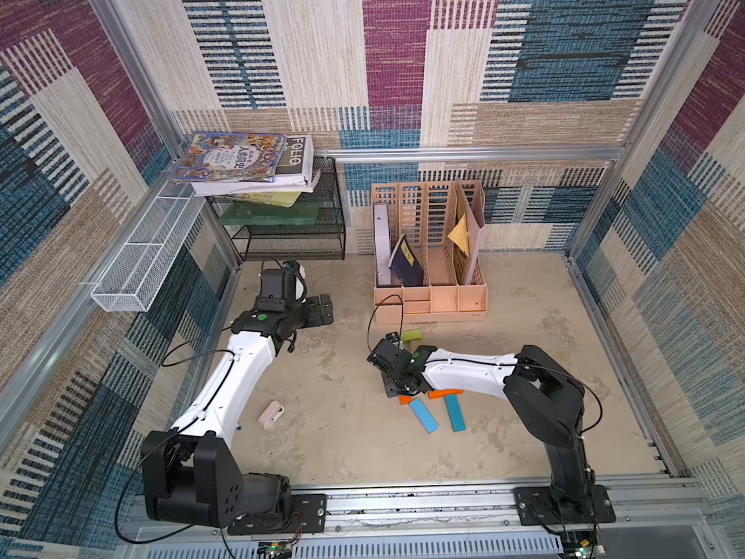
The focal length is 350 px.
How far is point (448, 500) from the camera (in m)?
0.78
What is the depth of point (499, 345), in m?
1.01
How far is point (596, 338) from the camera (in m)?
1.03
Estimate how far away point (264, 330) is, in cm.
56.5
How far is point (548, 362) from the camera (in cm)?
53.5
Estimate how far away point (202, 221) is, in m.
1.08
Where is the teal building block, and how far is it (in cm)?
(457, 420), 87.6 cm
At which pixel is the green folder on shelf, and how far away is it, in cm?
(251, 212), 99.2 cm
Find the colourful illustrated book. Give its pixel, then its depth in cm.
(219, 157), 82.9 cm
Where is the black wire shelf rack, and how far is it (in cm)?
(324, 241), 121.9 cm
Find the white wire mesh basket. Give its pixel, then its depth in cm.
(134, 276), 72.1 cm
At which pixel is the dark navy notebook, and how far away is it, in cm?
(404, 262), 106.6 cm
